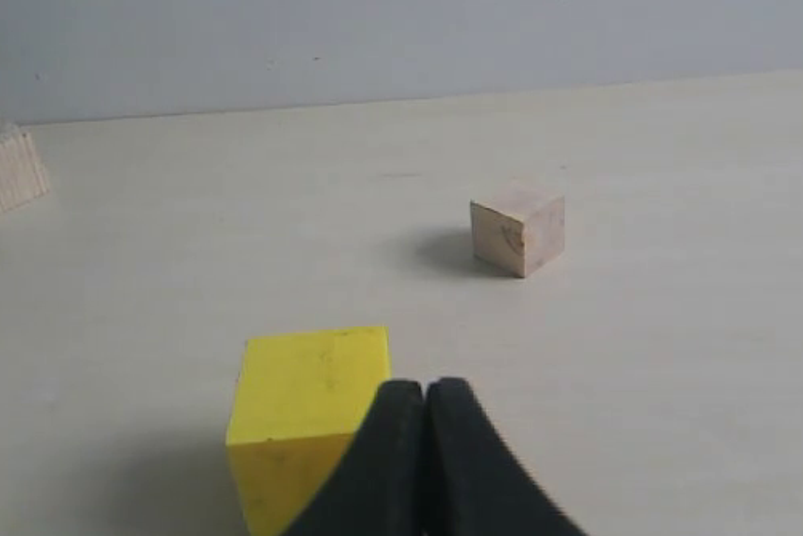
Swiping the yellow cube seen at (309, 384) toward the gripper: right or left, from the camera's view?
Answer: right
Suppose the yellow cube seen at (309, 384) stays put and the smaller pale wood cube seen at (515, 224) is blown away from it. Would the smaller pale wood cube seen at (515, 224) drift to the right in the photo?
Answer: yes
